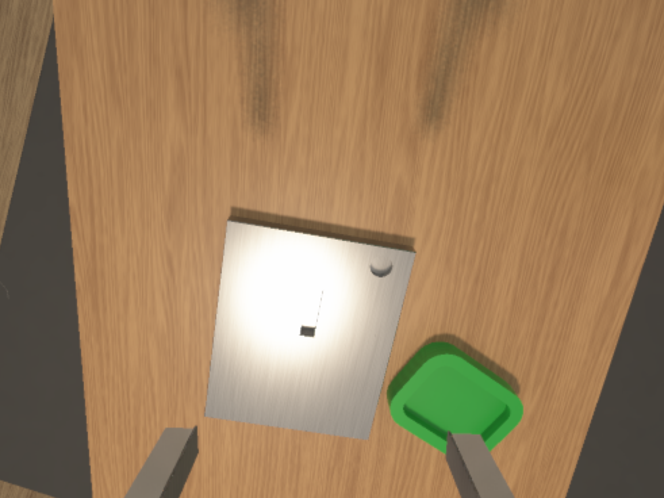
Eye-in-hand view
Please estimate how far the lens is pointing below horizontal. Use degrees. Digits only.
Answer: 73
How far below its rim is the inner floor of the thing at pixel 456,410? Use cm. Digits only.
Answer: 0.8
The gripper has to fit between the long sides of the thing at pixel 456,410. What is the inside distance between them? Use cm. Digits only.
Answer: 4.6
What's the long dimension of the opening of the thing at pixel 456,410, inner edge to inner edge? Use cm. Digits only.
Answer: 6.5
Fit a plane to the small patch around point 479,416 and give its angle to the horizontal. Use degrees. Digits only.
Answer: 0
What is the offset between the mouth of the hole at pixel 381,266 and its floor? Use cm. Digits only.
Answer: 0.6
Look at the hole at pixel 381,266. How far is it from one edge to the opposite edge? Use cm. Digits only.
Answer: 1.4
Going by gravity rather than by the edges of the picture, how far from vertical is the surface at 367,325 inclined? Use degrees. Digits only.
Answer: 90
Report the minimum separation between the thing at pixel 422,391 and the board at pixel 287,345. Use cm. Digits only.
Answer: 0.7
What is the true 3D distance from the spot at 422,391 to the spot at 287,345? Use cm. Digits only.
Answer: 9.8
